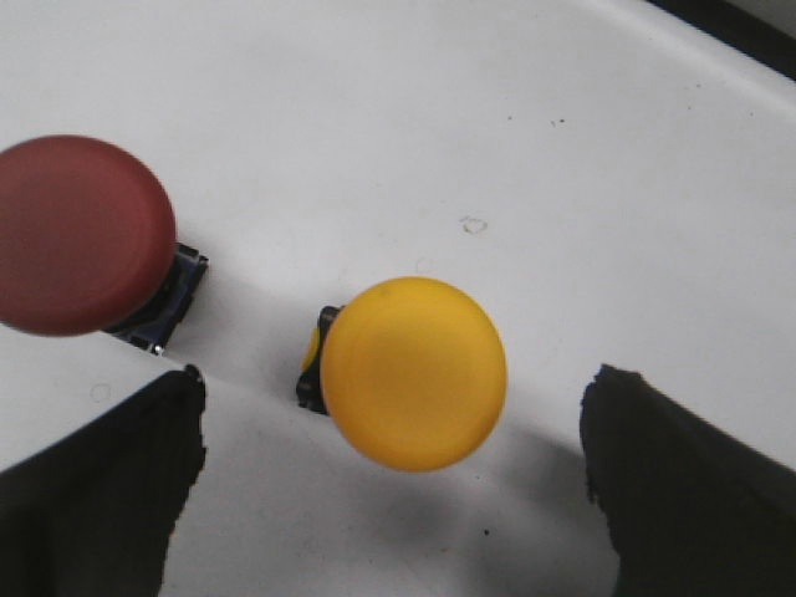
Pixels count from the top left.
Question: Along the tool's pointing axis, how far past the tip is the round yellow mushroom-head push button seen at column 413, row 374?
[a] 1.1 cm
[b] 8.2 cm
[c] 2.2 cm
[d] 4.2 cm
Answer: [a]

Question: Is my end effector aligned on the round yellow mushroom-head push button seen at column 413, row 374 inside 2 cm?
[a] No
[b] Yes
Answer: [b]

